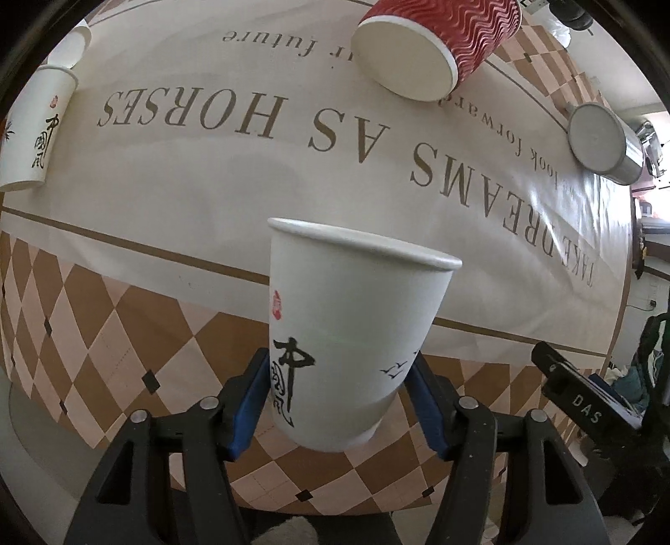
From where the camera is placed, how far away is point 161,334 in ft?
0.401

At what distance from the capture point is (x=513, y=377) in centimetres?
17.2

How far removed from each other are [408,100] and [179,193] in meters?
0.145

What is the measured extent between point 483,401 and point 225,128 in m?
0.260

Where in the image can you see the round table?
(175, 175)

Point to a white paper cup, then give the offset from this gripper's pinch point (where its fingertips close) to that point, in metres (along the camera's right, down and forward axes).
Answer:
(348, 335), offset (0.003, -0.021, -0.060)

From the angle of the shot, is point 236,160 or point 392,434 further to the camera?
point 392,434

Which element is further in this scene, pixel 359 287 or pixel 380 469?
pixel 380 469

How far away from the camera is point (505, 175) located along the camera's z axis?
143 mm

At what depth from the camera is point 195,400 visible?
0.131 metres

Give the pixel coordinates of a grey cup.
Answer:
(603, 138)

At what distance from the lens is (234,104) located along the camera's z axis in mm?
110

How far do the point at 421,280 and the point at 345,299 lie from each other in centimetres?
2.1

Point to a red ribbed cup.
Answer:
[436,45]

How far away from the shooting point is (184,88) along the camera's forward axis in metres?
0.101

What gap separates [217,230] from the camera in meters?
0.121

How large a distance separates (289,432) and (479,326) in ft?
0.449

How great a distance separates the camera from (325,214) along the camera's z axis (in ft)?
0.422

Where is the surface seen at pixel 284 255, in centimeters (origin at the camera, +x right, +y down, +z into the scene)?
(-1.5, -0.8, 7.3)

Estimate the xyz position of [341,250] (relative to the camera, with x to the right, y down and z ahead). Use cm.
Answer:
(0.1, -0.8, 6.3)

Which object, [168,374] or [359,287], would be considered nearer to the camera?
[359,287]
